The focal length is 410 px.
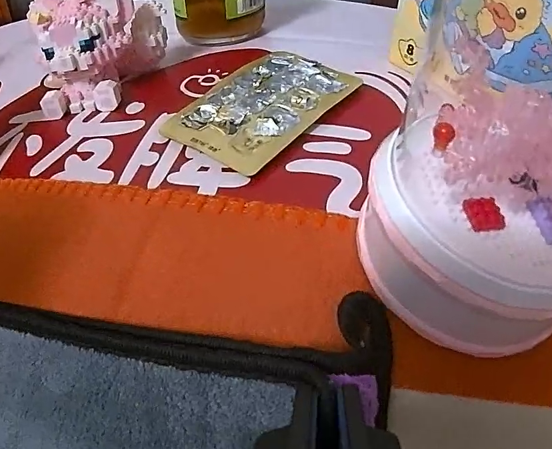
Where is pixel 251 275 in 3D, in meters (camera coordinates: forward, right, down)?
(0.167, -0.010, 0.021)

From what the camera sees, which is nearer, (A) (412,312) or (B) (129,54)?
(A) (412,312)

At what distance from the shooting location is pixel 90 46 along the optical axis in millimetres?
222

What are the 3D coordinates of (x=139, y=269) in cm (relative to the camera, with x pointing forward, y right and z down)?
(17.0, -6.0, 1.8)

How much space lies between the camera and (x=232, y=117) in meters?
0.227

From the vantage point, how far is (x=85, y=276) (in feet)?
0.554

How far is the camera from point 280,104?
23.5 cm

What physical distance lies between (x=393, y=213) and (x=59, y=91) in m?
0.238

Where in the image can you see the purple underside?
(368, 391)

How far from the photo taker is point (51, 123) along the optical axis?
0.824 feet

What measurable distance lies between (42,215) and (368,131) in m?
0.186

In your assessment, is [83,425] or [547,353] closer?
[83,425]

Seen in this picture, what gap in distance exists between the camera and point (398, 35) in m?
0.262

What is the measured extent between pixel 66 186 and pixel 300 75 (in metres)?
0.157

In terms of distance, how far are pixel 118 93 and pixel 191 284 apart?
15.7 cm

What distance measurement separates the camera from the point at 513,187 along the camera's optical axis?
0.352ft

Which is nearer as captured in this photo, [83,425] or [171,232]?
[83,425]

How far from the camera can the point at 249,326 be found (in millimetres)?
152
